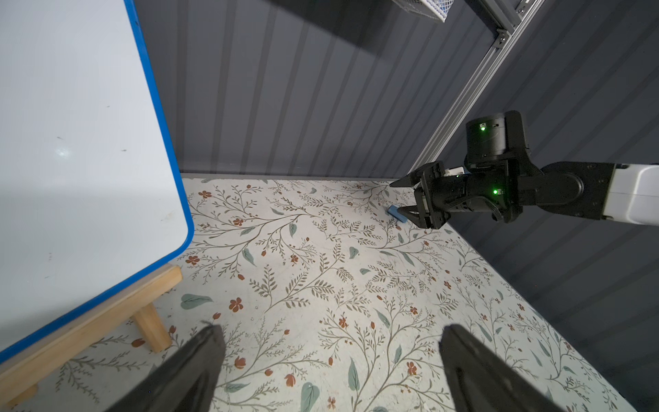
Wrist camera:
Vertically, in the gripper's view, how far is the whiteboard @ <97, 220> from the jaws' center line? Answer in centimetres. up by 1.0
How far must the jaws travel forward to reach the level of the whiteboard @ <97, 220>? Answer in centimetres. 7.1
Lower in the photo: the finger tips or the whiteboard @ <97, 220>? the finger tips
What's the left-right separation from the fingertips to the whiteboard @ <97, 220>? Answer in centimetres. left by 15.5
